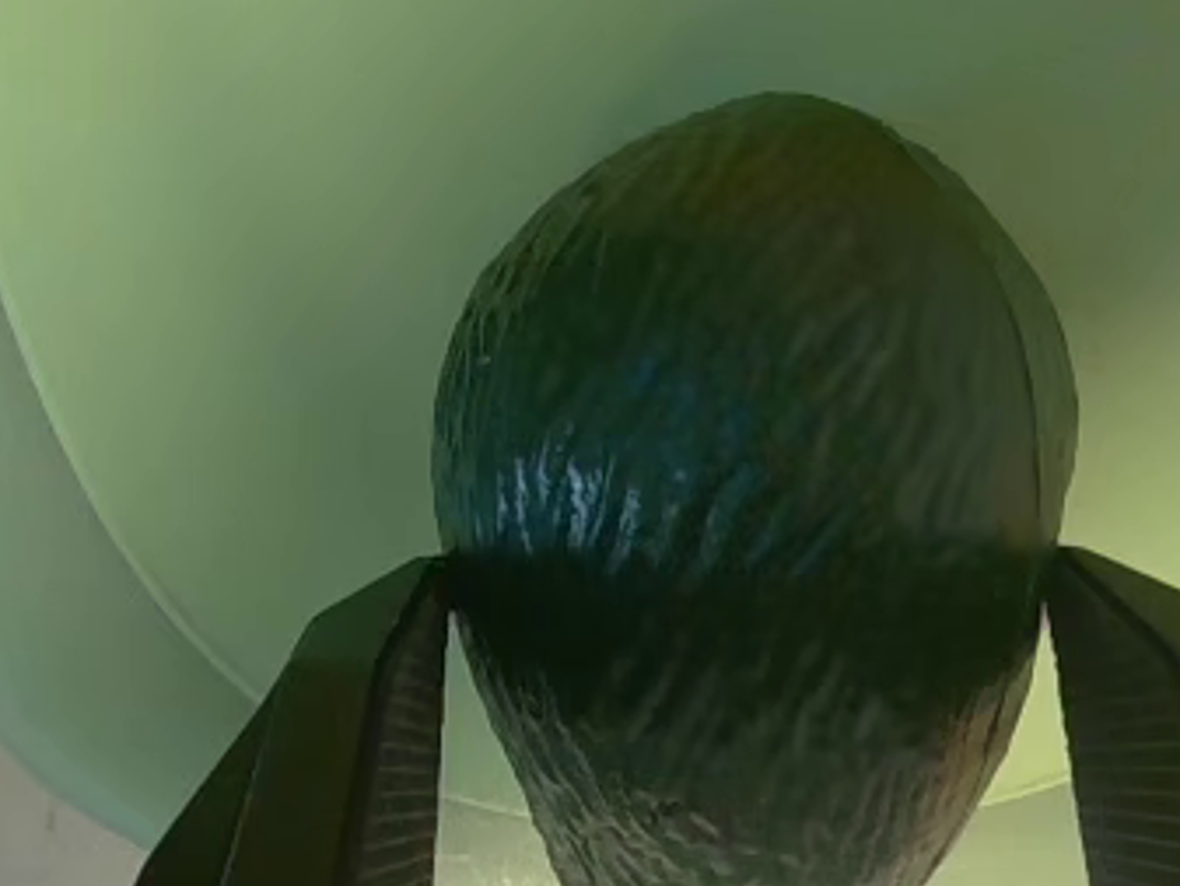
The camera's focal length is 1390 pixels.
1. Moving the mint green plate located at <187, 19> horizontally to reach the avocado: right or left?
right
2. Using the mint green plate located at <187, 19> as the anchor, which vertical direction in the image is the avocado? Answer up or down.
down
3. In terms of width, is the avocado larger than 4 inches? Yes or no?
No.
